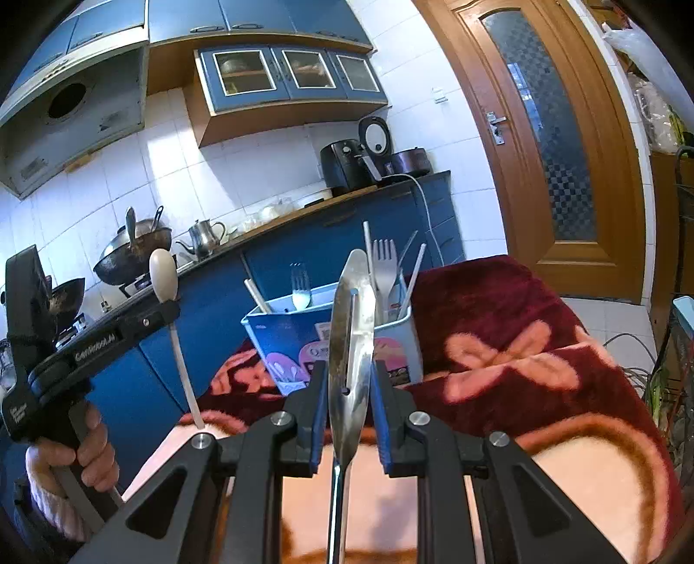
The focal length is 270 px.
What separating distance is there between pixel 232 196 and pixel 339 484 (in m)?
1.284

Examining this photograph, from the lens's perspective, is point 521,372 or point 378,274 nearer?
point 521,372

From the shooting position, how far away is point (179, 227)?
966mm

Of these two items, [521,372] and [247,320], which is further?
[247,320]

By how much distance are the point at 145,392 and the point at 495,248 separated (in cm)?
171.8

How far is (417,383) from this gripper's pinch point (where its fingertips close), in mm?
172

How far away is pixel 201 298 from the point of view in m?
0.630

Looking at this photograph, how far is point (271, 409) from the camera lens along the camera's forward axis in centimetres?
30.2

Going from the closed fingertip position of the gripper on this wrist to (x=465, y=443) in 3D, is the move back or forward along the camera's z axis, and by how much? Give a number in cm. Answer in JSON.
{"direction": "back", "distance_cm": 6.0}

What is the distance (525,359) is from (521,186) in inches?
49.24

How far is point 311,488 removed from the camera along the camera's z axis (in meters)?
0.185

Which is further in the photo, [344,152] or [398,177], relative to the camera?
[398,177]

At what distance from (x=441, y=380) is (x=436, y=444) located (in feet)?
0.687

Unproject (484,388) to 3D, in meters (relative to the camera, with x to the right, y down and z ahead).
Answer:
(0.131, 0.083, 0.221)

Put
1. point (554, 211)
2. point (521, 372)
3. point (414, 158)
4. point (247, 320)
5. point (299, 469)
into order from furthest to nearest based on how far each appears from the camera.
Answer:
point (414, 158)
point (554, 211)
point (247, 320)
point (521, 372)
point (299, 469)

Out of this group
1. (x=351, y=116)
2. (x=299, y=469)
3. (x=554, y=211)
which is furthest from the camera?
(x=351, y=116)

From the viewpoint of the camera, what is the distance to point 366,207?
0.978 meters

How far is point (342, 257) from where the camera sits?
92.3 cm

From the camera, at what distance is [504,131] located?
94.8 centimetres

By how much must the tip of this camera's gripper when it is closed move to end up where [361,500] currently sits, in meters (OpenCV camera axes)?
(0.010, 0.117, 0.033)

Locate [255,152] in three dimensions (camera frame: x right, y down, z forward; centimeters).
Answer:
(-46.9, -76.0, 114.5)

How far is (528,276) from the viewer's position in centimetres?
36.2

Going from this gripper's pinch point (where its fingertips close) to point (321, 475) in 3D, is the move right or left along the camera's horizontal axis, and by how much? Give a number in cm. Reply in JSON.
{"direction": "left", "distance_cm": 2.4}

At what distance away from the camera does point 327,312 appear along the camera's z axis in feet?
0.801

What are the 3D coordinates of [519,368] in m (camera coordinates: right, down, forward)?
(0.171, 0.067, 0.219)

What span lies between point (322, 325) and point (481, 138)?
1.383 metres

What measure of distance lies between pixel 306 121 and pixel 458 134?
0.850 meters
